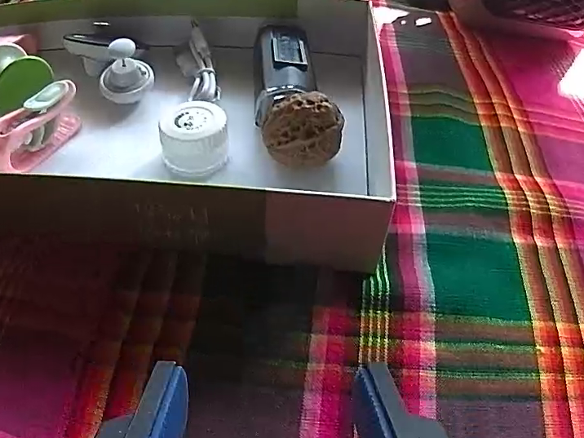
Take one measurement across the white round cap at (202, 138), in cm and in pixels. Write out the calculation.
Physical size ≈ 2.6 cm
Opposite edges: (160, 140), (227, 138)
Size in the image = sqrt((227 - 160)^2 + (140 - 138)^2) = 67 px
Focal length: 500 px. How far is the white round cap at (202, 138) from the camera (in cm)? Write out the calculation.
Distance = focal length * physical size / size in the image = 500 * 2.6 / 67 = 19.4 cm
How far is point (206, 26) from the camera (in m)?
0.248
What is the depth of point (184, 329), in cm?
15.4
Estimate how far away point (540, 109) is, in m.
0.237
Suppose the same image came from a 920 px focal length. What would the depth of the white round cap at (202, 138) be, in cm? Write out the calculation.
Distance = focal length * physical size / size in the image = 920 * 2.6 / 67 = 35.7 cm
